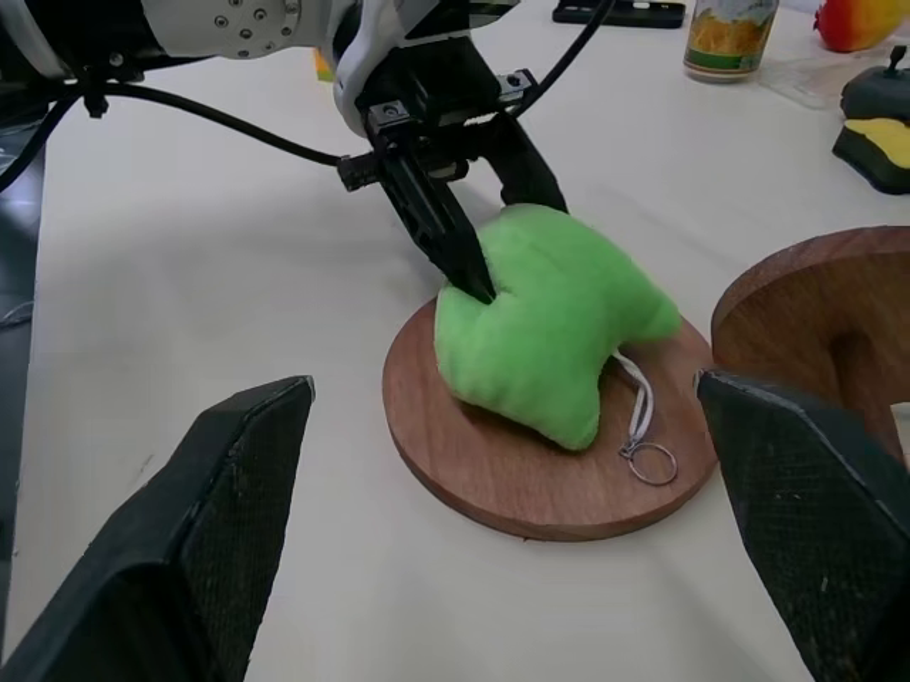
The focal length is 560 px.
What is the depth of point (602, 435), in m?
0.204
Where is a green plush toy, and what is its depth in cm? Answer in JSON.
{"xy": [522, 355], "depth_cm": 19.6}
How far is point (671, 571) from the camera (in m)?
0.176
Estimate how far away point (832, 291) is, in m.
0.179
